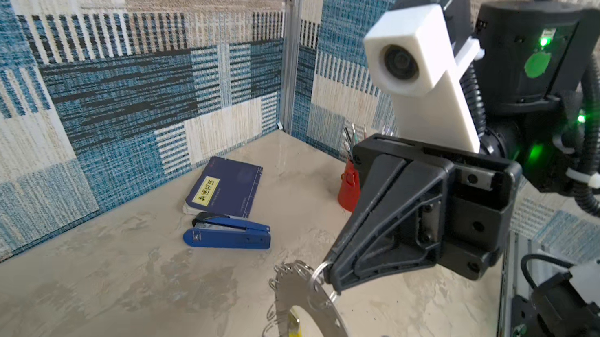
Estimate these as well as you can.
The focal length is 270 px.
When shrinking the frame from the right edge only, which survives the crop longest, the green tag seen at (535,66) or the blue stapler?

the blue stapler

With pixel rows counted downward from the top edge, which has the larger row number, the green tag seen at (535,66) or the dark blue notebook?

the dark blue notebook

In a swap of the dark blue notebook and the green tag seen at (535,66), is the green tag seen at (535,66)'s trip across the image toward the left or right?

left

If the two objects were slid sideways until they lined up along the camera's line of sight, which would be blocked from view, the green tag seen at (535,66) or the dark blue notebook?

the dark blue notebook

